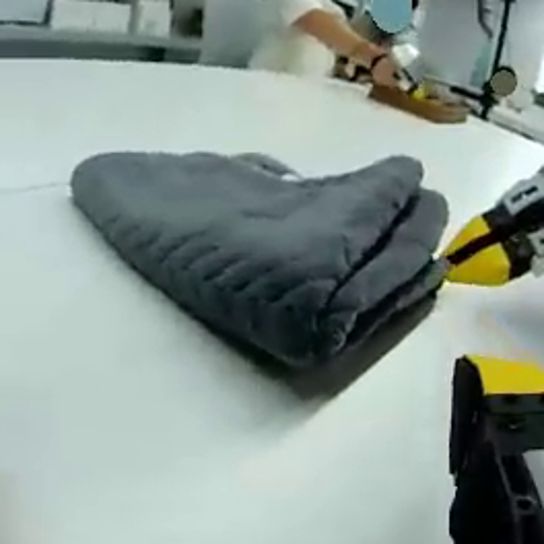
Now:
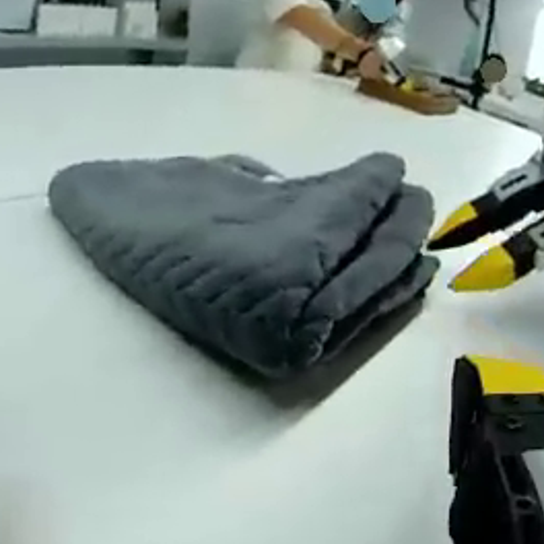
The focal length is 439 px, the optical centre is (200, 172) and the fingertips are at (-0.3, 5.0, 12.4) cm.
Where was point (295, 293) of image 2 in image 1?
[322, 284]
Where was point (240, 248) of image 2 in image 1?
[266, 241]
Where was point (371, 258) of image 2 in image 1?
[391, 256]
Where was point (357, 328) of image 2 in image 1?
[377, 322]
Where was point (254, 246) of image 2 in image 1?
[280, 239]
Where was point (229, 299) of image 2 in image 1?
[257, 290]
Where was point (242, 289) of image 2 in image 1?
[268, 281]
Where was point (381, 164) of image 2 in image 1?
[401, 167]
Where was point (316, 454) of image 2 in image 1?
[334, 444]
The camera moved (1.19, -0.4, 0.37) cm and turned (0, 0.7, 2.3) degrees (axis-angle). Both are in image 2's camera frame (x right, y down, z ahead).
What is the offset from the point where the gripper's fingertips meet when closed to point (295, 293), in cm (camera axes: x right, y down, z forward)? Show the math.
Match in image 1: (322, 284)
Lens distortion: small
Corrected for the turn = (322, 284) rotated by (0, -0.7, -2.3) degrees = (321, 279)
Disparity in x = 321 − 295 = 26 px
Pixels from centre = 321 − 200 = 121 px
Depth = (focal length × move right − pixels from centre × move ahead) ÷ disparity = (439 × 1.19 − 121 × 0.37) ÷ 26 = (522.41 − 44.77) ÷ 26 = 477.64 ÷ 26 = 18.4 cm
Right of the camera ≈ 4.1 cm
Down from the camera ≈ 5.3 cm
Offset = (right, down, depth) − fingertips = (4.1, 5.3, 18.4) − (-0.3, 5.0, 12.4) = (4.4, 0.3, 6.0) cm
If I closed now, would that point be between the fingertips? no
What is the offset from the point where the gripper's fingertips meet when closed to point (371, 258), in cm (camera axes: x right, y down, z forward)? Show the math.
Match in image 1: (391, 256)
Lens distortion: too large to triangulate
Depth by eye ≈ 21.4 cm
Right of the camera ≈ 9.0 cm
Down from the camera ≈ 4.5 cm
Offset = (right, down, depth) − fingertips = (9.0, 4.5, 21.4) − (-0.3, 5.0, 12.4) = (9.3, -0.5, 9.0) cm
If I closed now, would that point be between the fingertips? no
